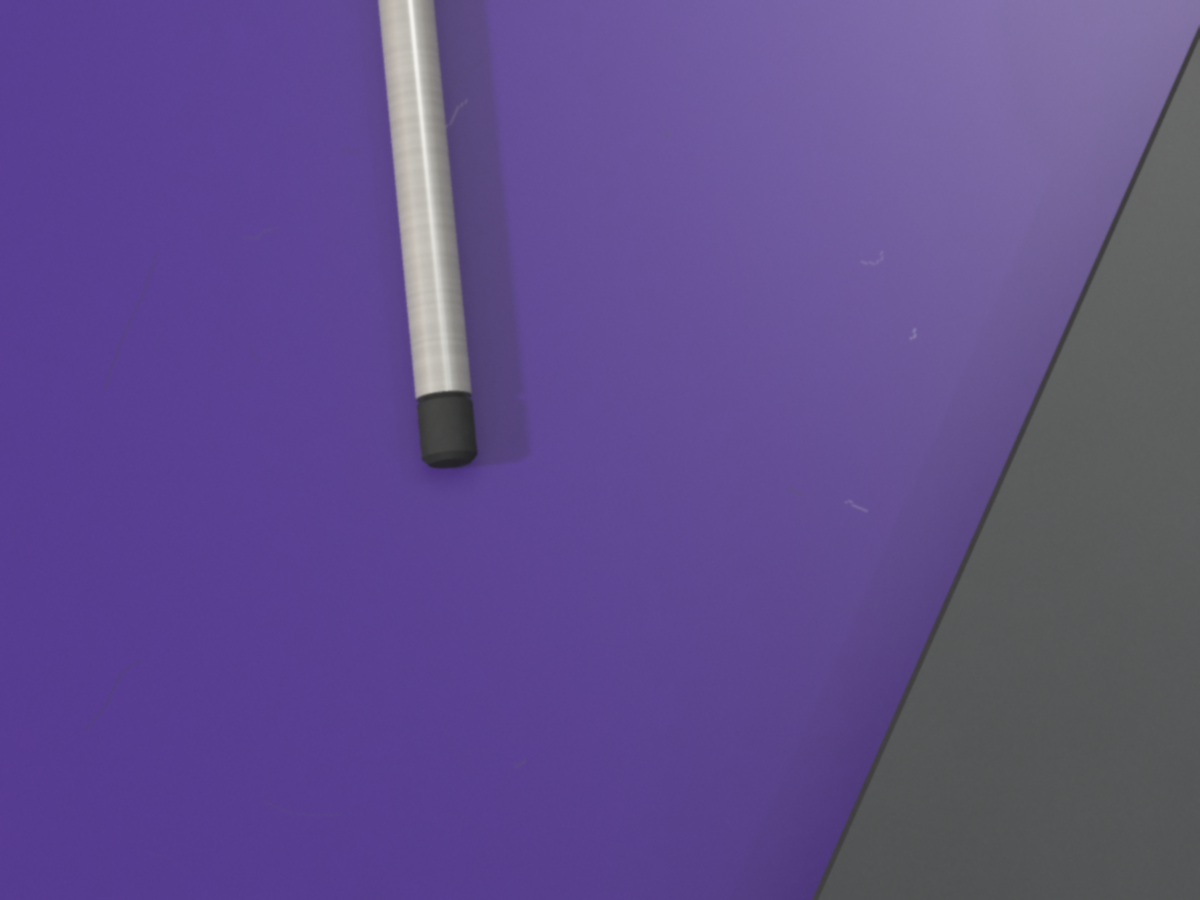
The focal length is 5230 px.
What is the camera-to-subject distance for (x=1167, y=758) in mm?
737

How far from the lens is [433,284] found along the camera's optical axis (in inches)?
30.53

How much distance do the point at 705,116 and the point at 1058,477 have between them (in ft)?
0.281

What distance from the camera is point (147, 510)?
77.6cm

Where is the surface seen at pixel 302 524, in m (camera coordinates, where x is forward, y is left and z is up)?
(0.776, 0.044, -0.011)

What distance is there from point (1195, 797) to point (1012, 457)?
5.5 centimetres

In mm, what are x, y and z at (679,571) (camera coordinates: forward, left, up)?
(775, -12, -18)

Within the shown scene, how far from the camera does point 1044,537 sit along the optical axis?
74.4 cm

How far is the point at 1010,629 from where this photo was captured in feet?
2.431

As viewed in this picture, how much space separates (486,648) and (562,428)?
35 millimetres

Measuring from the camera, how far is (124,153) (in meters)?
0.788

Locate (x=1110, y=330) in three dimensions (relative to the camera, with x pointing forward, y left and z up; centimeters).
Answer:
(75.1, -7.3, 1.7)

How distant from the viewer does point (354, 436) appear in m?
0.779

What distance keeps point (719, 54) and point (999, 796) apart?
0.128 metres

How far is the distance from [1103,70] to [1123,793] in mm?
120

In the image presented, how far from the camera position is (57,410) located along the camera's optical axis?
2.558 ft

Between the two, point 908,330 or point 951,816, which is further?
point 908,330

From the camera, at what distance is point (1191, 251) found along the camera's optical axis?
753 mm

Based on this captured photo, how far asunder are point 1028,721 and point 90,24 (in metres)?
0.180
